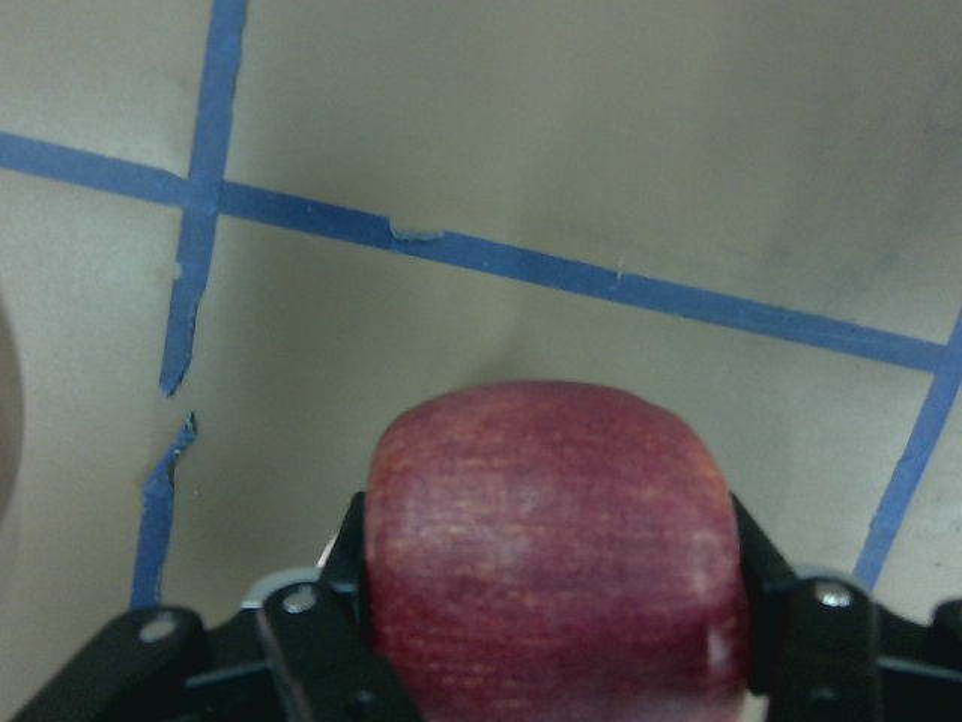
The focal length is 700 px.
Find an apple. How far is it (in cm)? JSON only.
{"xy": [552, 537], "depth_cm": 10.7}
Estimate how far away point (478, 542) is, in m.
0.107
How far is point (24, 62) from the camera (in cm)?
19.2
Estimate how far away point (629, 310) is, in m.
0.219
